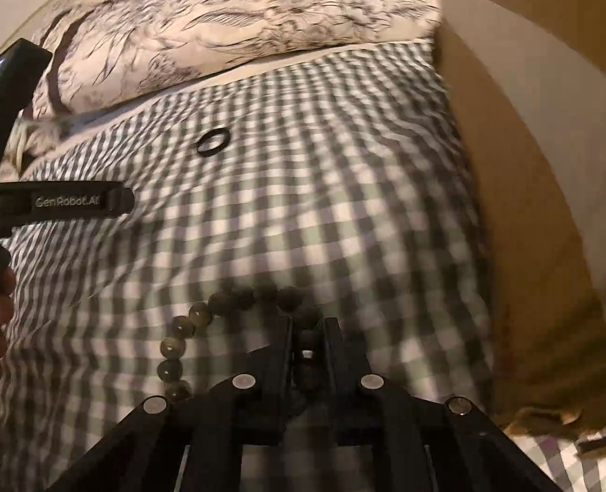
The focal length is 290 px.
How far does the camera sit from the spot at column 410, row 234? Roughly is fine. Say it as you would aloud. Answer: Five inches.
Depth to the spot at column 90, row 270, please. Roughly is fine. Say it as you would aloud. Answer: Seven inches.
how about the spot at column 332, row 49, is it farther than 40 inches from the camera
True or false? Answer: False.
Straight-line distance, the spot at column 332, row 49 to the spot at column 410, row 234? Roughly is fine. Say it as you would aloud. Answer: Eighteen inches.
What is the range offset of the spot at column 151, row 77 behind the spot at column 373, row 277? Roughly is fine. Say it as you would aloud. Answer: Ten inches.
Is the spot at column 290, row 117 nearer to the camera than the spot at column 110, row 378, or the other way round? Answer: The spot at column 110, row 378.
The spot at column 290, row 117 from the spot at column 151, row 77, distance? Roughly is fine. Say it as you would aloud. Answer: Thirteen inches.
